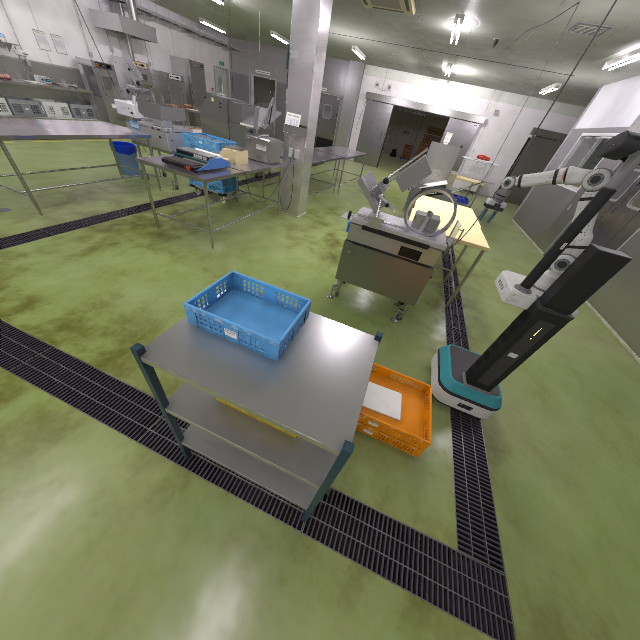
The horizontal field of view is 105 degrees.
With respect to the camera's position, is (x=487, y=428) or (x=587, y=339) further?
(x=587, y=339)

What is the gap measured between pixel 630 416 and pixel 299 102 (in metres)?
5.14

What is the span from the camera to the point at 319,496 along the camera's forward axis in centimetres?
92.4

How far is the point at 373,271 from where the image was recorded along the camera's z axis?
7.742ft

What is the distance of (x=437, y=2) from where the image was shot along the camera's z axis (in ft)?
12.09

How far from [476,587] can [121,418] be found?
6.799ft

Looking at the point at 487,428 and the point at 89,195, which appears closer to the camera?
the point at 487,428

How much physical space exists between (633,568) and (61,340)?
12.455 ft

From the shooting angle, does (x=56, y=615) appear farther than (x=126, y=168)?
No

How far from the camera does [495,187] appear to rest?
9793mm

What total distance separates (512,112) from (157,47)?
39.832ft

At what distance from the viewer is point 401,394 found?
69.40 inches

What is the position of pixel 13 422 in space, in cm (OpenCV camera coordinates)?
(-167.8, 56.1, 133.1)

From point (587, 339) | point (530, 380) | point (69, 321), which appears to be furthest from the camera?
point (587, 339)

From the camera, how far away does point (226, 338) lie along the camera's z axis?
881mm

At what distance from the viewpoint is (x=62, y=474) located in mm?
1205

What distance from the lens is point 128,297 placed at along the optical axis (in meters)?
2.19

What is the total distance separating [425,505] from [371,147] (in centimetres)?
1245.4

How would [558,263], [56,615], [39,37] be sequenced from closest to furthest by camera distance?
[56,615], [558,263], [39,37]

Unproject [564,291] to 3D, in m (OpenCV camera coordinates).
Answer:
(1.222, -0.142, 1.216)

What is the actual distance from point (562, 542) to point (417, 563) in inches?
35.32

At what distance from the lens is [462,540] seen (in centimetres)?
141.0

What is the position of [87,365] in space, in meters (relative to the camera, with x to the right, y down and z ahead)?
(-1.587, 0.311, 1.660)
